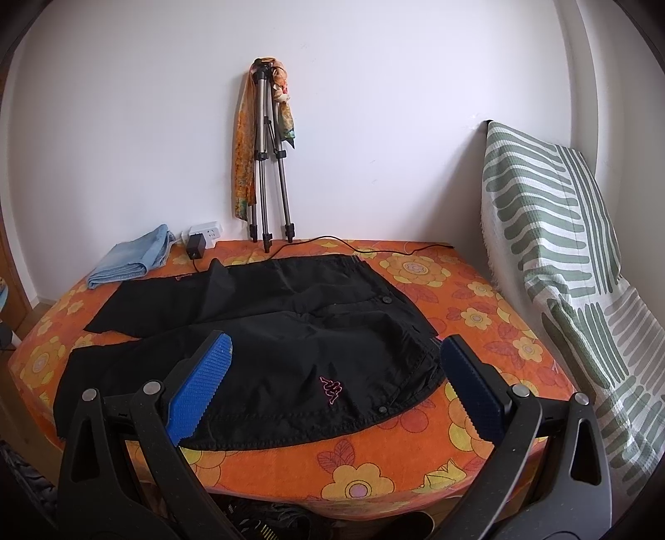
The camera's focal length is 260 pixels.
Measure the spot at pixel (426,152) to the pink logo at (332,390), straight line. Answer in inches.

25

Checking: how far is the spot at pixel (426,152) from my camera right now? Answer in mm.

622

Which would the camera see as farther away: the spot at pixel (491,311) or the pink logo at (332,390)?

spot at pixel (491,311)

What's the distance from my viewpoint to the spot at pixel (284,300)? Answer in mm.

409

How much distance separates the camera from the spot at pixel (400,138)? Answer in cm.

60

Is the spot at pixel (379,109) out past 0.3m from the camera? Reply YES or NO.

YES.

